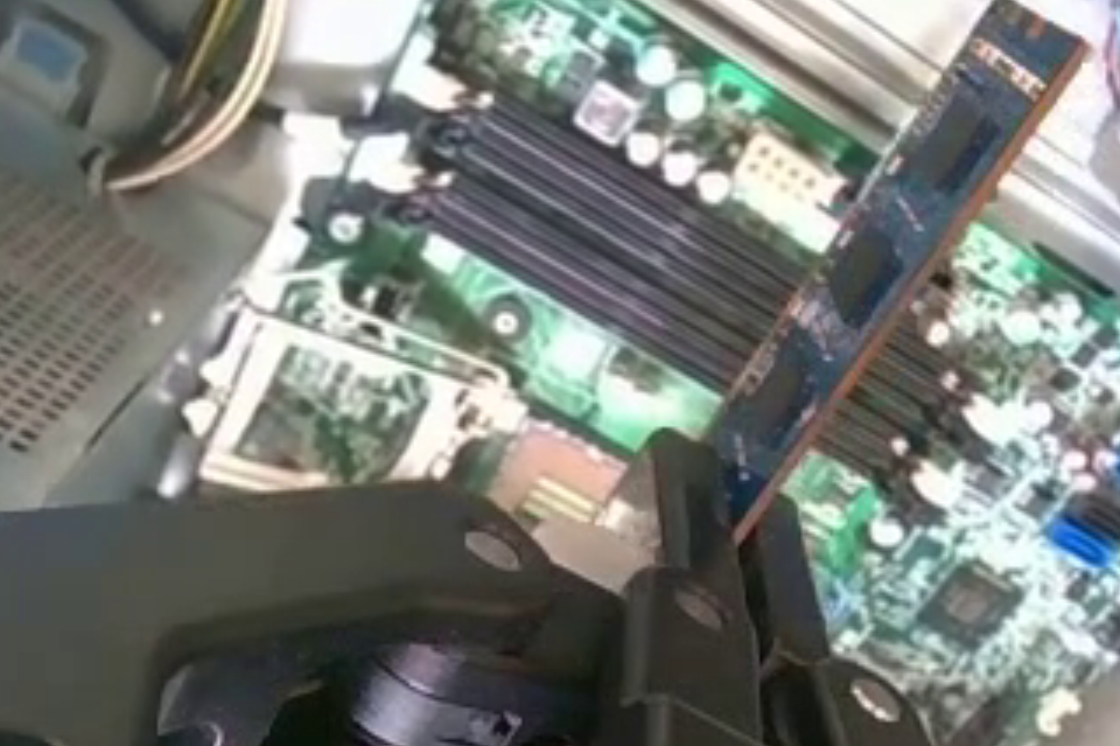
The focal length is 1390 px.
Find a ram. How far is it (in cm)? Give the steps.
Pixel: (915, 243)
Opposite edges: (736, 466), (1046, 20)
Span in the image = √((1046 - 736)² + (466 - 20)²) = 543 px
Real span ≈ 5.4 cm
Depth = focal length × real span / span in the image = 1390 × 5.4 / 543 = 13.8 cm
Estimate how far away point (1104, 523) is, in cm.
35.6
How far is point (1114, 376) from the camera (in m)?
0.347
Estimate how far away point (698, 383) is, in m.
0.347
